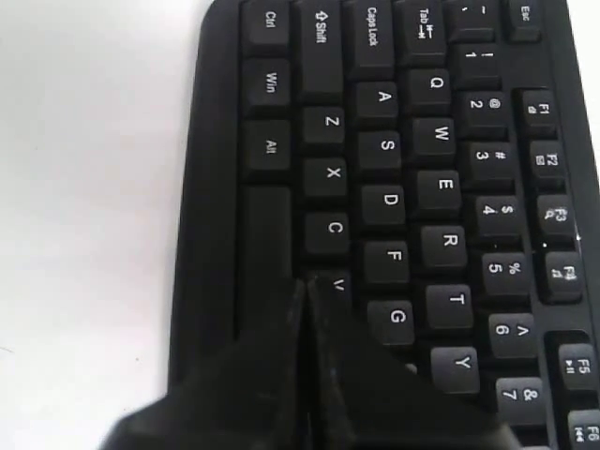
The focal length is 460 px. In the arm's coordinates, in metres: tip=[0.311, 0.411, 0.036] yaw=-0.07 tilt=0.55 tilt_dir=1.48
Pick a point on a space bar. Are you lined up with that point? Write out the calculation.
Space bar: pixel (267, 253)
Where the gripper would land: (301, 329)
Gap right in the image ≈ -0.012 m
Gap up in the image ≈ 0.024 m
Image right, in the arm's axes = (cos(yaw), sin(yaw)) = (cos(-0.07), sin(-0.07)) = (0.998, -0.070)
Image up, in the arm's axes = (-sin(yaw), cos(yaw)) = (0.070, 0.998)
Move = gap right × image right + gap up × image up = -0.012 × (0.998, -0.070) + 0.024 × (0.070, 0.998) = (-0.010, 0.025) m
New position = tip + move = (0.311, 0.411) + (-0.010, 0.025) = (0.301, 0.436) m
Distance to move = √((-0.010)² + 0.025²) = 0.027 m
Lined up (within 0.02 m)? 0.027 ≥ 0.02, so no
